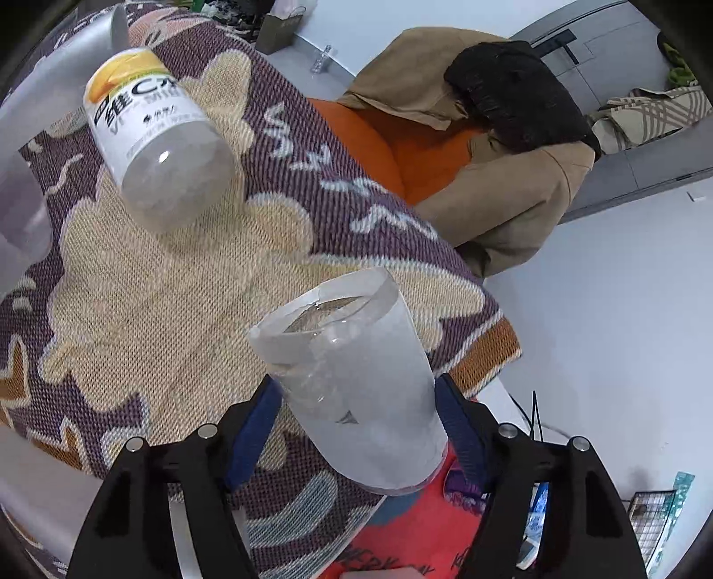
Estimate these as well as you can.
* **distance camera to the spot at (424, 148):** 21.9 in
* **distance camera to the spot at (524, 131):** 13.9 in
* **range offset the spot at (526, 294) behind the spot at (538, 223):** 25.9 in
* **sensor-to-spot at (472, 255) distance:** 20.9 in
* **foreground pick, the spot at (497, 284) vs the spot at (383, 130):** the spot at (383, 130)
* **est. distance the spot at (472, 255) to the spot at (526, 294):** 28.2 in
